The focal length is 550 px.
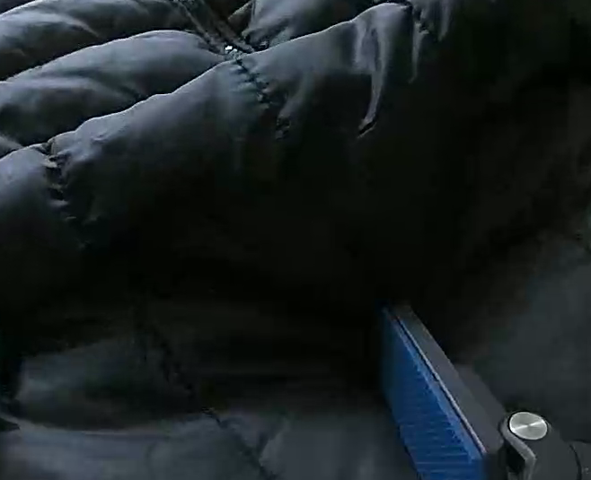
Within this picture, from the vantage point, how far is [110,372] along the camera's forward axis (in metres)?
0.12

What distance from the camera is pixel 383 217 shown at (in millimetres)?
146

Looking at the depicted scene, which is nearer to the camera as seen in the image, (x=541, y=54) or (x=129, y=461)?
(x=129, y=461)

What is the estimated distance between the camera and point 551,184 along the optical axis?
161 millimetres

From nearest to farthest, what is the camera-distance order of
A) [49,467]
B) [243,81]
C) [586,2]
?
[49,467], [243,81], [586,2]

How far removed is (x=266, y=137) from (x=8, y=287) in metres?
0.07

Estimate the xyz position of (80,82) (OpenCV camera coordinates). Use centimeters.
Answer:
(-7.0, -5.1, 16.3)

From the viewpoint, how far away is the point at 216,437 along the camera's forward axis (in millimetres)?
120

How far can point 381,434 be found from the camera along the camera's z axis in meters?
0.12

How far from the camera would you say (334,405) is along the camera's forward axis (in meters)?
0.13

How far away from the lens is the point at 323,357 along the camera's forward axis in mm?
138

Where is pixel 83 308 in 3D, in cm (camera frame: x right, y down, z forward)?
(-5.2, 1.8, 12.9)

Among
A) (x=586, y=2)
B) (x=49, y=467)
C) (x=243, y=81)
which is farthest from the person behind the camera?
(x=586, y=2)

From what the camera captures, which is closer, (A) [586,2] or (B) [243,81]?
(B) [243,81]

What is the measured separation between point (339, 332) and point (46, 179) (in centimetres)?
8.5

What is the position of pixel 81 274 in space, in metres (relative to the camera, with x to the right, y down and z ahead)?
(-0.053, 0.009, 0.129)

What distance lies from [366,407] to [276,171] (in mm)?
63

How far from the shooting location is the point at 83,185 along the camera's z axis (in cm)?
12.6

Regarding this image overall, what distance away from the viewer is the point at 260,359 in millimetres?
133

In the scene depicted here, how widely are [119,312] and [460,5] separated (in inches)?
5.26

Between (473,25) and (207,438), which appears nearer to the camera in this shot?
(207,438)
